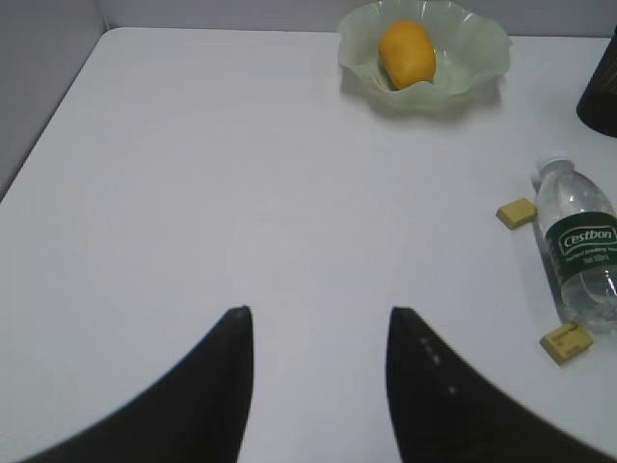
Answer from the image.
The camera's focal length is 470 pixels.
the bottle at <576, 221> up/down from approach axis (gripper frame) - 2.8 inches down
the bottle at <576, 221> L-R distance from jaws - 8.4 inches right
